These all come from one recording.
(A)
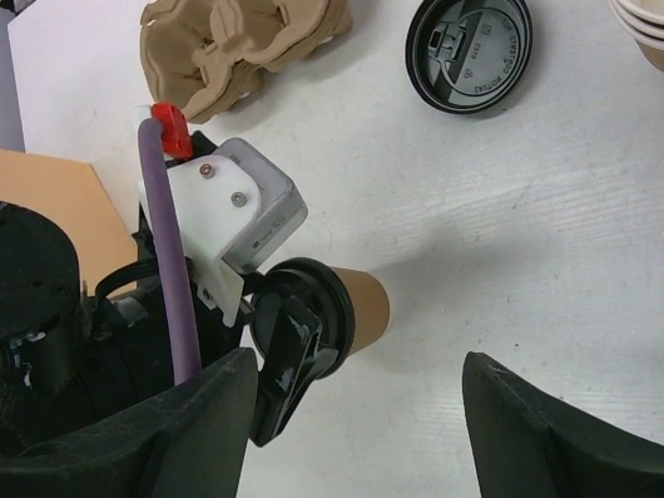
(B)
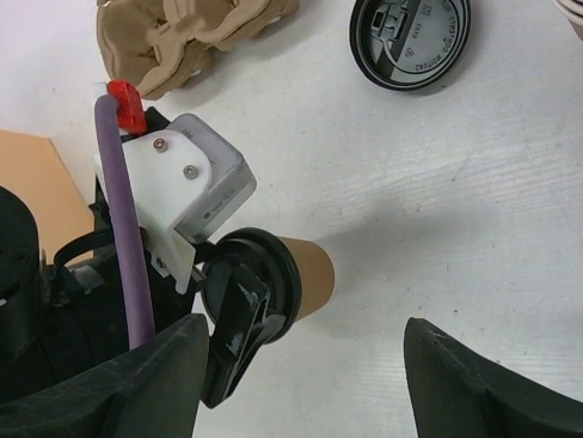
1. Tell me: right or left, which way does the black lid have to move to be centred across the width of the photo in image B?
left
